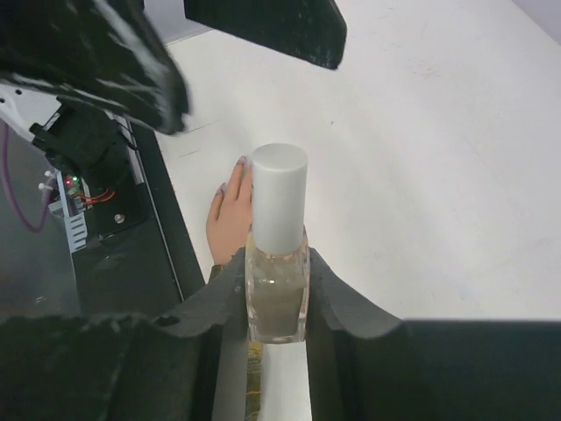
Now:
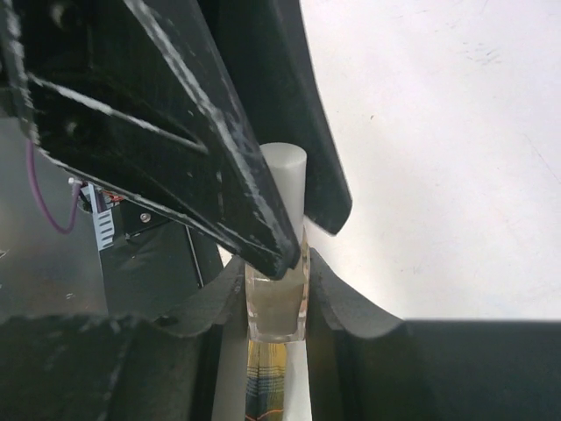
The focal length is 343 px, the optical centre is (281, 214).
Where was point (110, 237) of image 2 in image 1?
[83, 239]
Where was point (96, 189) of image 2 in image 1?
[68, 193]
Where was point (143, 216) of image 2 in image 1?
[117, 217]
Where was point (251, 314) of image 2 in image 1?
moved
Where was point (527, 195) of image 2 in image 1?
[468, 186]
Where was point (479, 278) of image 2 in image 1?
[433, 260]
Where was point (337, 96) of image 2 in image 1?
[300, 104]
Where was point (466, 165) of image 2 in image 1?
[416, 162]
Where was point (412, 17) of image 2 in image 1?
[363, 37]
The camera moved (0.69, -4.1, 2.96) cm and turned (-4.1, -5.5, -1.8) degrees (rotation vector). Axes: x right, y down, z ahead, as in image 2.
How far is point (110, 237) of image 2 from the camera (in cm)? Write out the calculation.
In image 1: (83, 239)
Lens distortion: small
Corrected for the turn = (83, 239) rotated by (4.1, 5.5, 1.8) degrees = (125, 208)
Shift in y = 208 - 237 = -29 px
Pixels from centre = 208 - 214 = -6 px
Depth = (focal length * move down - pixels from centre * move ahead) / shift = (343 * (-4.1) - (-6) * 2.96) / (-29) = (-1406.3 - (-17.76)) / (-29) = -1388.54 / (-29) = 47.9 cm
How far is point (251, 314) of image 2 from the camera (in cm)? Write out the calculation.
In image 1: it moved, so can't triangulate
Depth by eye ≈ 11.4 cm
